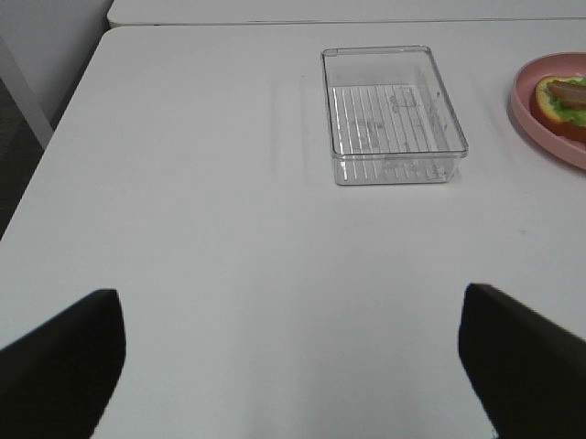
less depth (the spot at pixel (419, 182) vs the spot at pixel (400, 353)) = The spot at pixel (400, 353).
less depth (the spot at pixel (240, 59) vs the spot at pixel (332, 274)) = The spot at pixel (332, 274).
less depth (the spot at pixel (44, 382) vs the spot at pixel (273, 170)) = The spot at pixel (44, 382).
camera range to the spot at pixel (423, 137) = 524 mm.
distance from the spot at pixel (423, 137) to the spot at pixel (400, 353) = 263 mm.
line length the spot at pixel (44, 382) to the spot at pixel (419, 182) = 435 mm.
